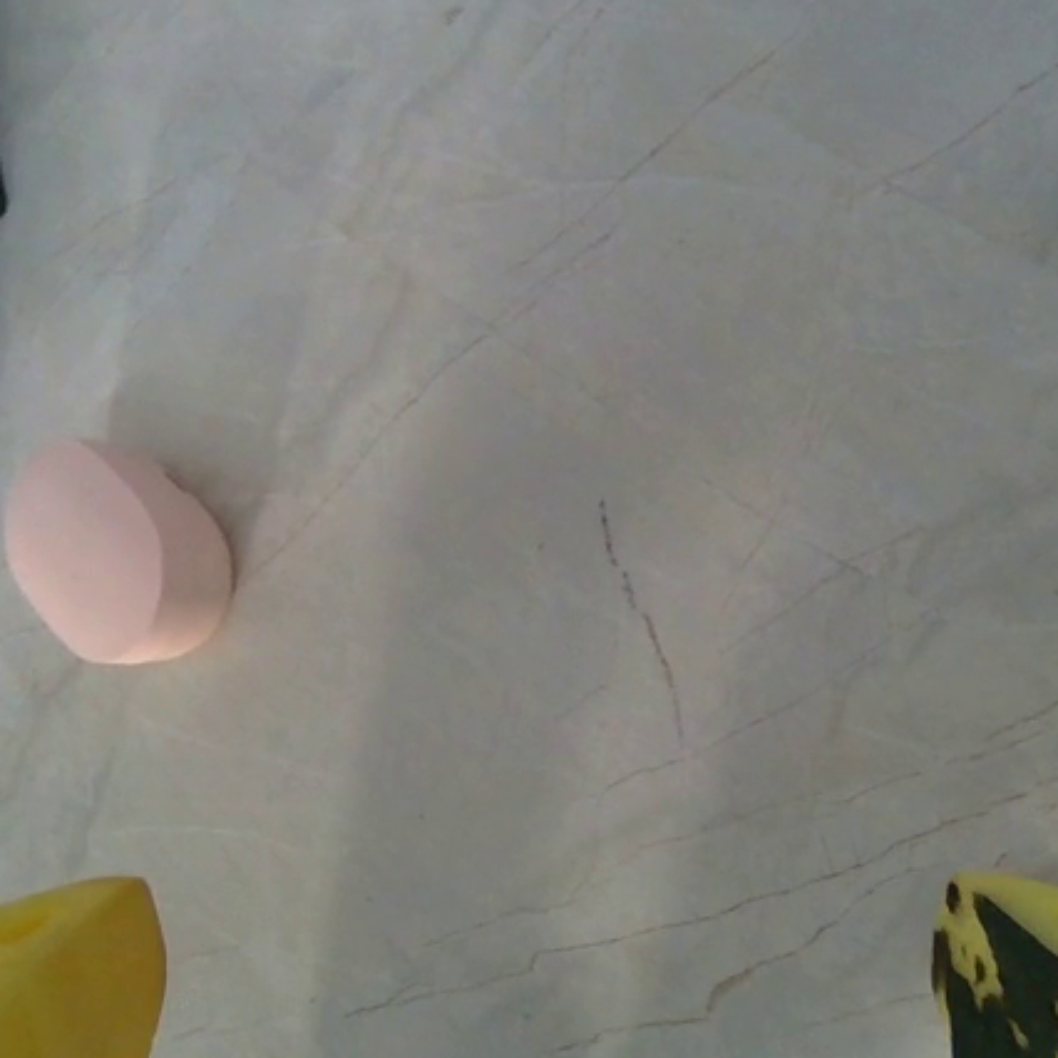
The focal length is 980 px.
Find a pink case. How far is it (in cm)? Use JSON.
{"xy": [120, 557], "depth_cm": 21.0}
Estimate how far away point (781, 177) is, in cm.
16.9
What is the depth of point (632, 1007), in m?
0.175
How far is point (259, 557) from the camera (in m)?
0.223
